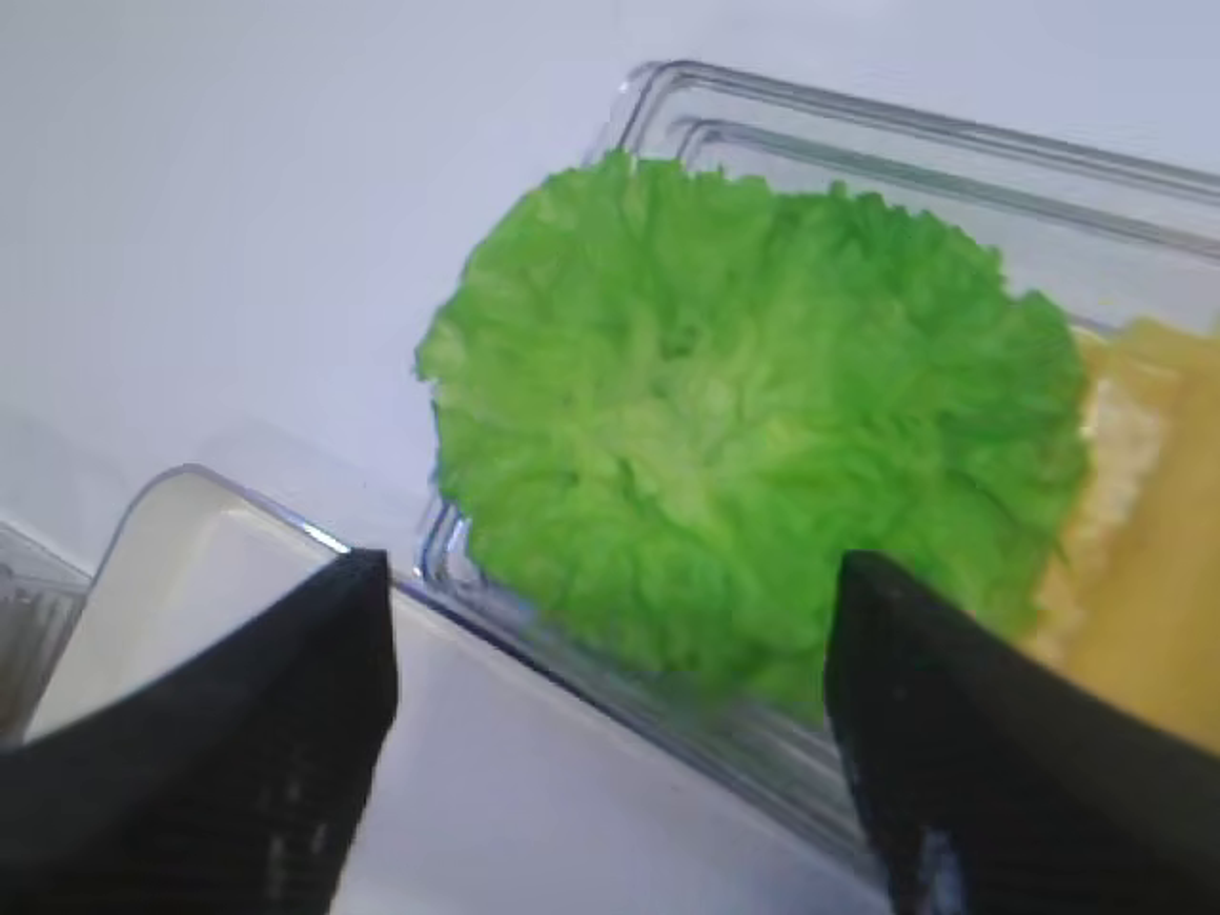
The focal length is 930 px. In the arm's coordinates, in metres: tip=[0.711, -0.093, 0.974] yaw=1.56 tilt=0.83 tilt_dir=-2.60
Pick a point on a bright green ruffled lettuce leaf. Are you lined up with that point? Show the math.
Bright green ruffled lettuce leaf: at (710, 382)
Where the gripper would land if lowered vertically: (866, 665)
Offset right in the image ~ -0.020 m
Offset up in the image ~ 0.062 m
Image right, in the arm's axes = (cos(yaw), sin(yaw)) = (cos(1.56), sin(1.56)) = (0.011, 1.000)
Image up, in the arm's axes = (-sin(yaw), cos(yaw)) = (-1.000, 0.011)
Move = offset right * image right + offset up * image up = -0.020 * (0.011, 1.000) + 0.062 * (-1.000, 0.011) = (-0.062, -0.019) m
Target = tip + move = (0.711, -0.093) + (-0.062, -0.019) = (0.649, -0.112) m
Distance to move = sqrt((-0.062)**2 + (-0.019)**2) = 0.065 m
Lined up (within 0.02 m)? 0.065 >= 0.02, so no
